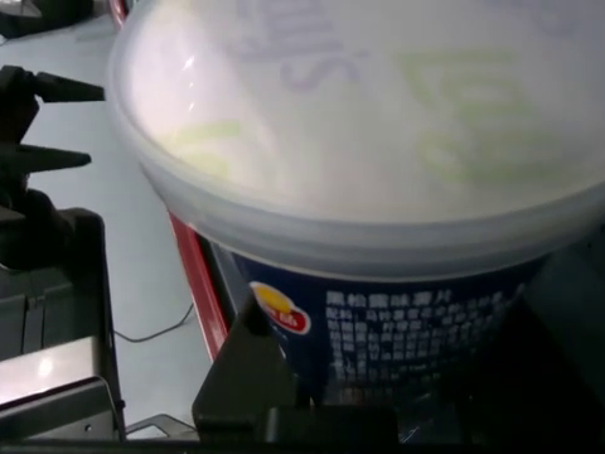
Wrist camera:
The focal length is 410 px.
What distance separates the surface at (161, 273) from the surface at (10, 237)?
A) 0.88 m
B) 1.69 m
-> A) 0.88 m
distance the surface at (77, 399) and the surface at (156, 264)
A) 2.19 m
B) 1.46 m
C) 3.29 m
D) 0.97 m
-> D) 0.97 m
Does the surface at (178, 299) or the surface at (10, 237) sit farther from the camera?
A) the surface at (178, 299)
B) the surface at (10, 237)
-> A) the surface at (178, 299)
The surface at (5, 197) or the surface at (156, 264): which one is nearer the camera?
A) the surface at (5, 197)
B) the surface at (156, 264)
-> A) the surface at (5, 197)
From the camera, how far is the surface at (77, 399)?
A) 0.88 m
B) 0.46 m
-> B) 0.46 m
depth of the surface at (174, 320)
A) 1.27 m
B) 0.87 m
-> A) 1.27 m
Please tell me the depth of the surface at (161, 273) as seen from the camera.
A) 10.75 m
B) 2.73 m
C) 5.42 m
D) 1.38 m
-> D) 1.38 m
